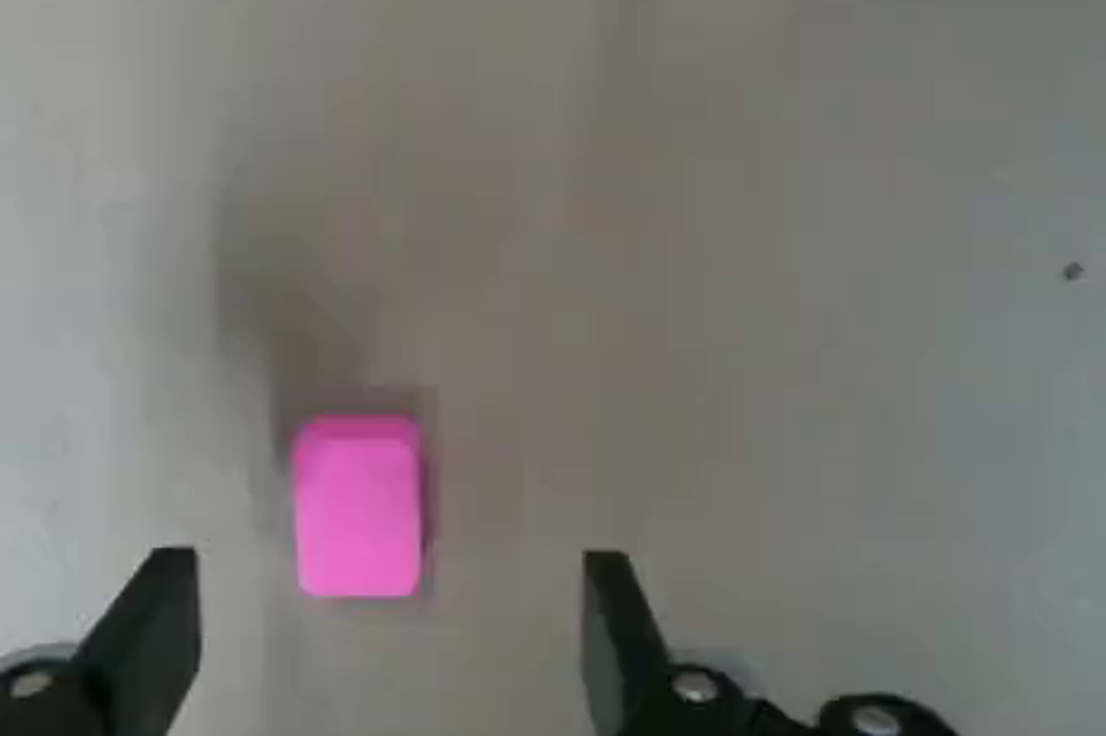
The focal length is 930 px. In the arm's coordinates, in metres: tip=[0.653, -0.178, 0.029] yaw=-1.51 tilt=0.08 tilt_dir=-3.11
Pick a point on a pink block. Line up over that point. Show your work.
Pink block: at (356, 463)
Spot straight below the gripper: (400, 532)
Gap right in the image ≈ -0.008 m
Gap up in the image ≈ 0.014 m
Image right, in the arm's axes = (cos(yaw), sin(yaw)) = (cos(-1.51), sin(-1.51)) = (0.061, -0.998)
Image up, in the arm's axes = (-sin(yaw), cos(yaw)) = (0.998, 0.061)
Move = gap right × image right + gap up × image up = -0.008 × (0.061, -0.998) + 0.014 × (0.998, 0.061) = (0.013, 0.009) m
New position = tip + move = (0.653, -0.178) + (0.013, 0.009) = (0.666, -0.169) m
Distance to move = √(0.013² + 0.009²) = 0.016 m
Already lined up (within 0.02 m)? 0.016 < 0.02, so yes
